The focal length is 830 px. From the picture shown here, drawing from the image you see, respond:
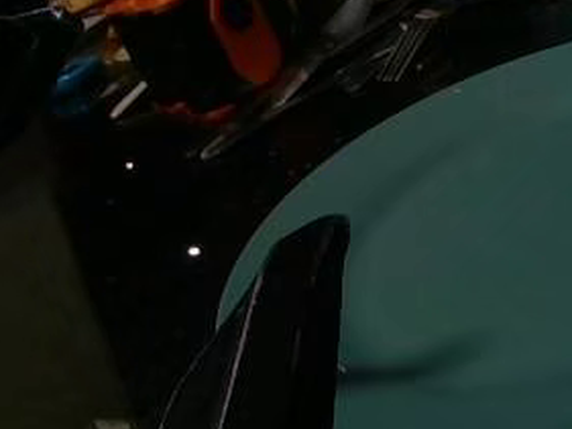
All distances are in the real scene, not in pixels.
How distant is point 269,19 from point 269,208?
0.691 ft

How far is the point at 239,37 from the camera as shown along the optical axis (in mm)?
524

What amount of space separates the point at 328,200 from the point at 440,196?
0.141 ft

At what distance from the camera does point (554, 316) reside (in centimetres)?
21.0

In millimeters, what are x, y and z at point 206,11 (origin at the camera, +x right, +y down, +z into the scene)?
(-50, -128, 517)

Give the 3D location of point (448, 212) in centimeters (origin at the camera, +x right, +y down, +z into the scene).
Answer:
(5.7, -0.1, 28.5)

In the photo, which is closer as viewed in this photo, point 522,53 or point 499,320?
point 499,320

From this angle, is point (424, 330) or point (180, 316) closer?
point (424, 330)

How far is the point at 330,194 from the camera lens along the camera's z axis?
0.315 metres

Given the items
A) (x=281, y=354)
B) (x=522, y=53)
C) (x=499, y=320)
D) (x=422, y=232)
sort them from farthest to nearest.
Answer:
(x=522, y=53)
(x=422, y=232)
(x=499, y=320)
(x=281, y=354)

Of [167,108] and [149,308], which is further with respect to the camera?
[167,108]

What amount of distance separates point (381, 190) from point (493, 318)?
10.0cm

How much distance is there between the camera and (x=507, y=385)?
0.192 metres

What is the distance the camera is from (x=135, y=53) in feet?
1.859

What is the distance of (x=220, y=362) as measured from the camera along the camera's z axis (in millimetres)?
81

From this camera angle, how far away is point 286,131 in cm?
45.1

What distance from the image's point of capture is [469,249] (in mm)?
259

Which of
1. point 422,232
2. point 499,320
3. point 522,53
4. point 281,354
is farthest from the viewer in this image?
point 522,53

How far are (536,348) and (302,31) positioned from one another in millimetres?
419

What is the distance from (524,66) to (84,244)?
0.235 metres

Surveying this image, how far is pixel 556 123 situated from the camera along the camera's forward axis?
305mm

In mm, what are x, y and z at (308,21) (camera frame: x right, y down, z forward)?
(16, -144, 604)

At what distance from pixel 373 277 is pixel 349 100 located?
7.97 inches
